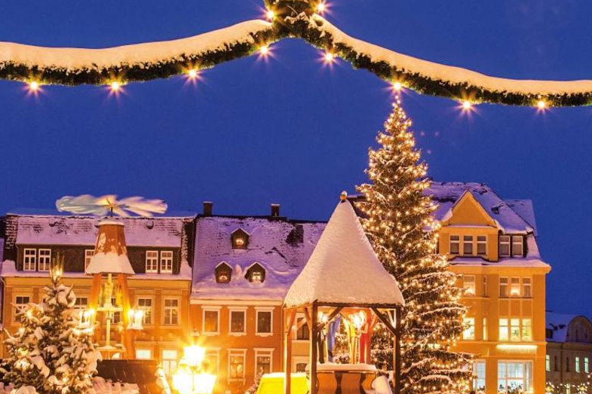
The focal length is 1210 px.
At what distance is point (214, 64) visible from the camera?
14.8 ft

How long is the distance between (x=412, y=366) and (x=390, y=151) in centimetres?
570

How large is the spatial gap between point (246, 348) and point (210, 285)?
322 centimetres

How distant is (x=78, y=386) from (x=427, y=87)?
12.2 metres

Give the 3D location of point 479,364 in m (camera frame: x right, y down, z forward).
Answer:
(8.32, 7.60, 54.38)

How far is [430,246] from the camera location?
31679 millimetres

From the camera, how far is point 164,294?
53413 mm

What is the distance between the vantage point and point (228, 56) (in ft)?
14.7

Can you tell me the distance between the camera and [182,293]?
53.4 meters

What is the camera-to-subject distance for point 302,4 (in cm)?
439

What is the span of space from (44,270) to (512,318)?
21.0 meters

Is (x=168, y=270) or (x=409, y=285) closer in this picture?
(x=409, y=285)

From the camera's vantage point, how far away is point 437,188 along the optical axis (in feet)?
190

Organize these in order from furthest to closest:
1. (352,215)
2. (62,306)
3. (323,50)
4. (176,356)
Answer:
(176,356)
(352,215)
(62,306)
(323,50)

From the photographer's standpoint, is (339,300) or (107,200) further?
(107,200)

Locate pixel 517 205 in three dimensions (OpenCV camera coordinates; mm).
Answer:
(10808, 407, 58661)

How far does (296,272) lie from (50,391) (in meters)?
38.2

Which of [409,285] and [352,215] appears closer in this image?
[352,215]

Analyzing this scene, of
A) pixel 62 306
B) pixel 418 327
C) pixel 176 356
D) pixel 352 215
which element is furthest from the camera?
pixel 176 356

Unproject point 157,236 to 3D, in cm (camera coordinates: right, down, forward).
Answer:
(-617, 180, 5414)

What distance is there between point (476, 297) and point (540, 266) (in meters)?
3.33

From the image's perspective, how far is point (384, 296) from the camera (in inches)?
719

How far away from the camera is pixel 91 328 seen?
16.8 meters
